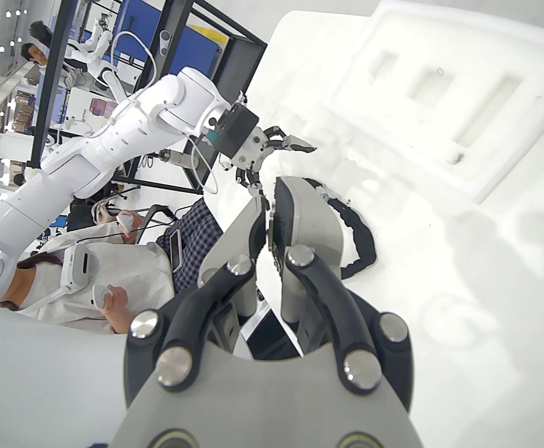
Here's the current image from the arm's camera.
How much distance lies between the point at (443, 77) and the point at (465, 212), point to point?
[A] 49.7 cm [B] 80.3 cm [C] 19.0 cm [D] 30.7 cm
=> C
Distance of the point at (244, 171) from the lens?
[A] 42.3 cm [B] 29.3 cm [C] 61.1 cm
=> A
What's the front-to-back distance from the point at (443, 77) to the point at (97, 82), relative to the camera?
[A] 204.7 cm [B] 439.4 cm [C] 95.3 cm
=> A
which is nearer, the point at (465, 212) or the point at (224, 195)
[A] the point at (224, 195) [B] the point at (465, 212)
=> B
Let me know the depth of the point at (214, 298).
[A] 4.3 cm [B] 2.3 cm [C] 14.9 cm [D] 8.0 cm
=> D
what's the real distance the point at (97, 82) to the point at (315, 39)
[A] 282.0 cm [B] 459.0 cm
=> A
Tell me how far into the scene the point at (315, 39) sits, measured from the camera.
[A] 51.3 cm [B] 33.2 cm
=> A
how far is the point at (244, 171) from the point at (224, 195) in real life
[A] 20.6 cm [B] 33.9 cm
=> B
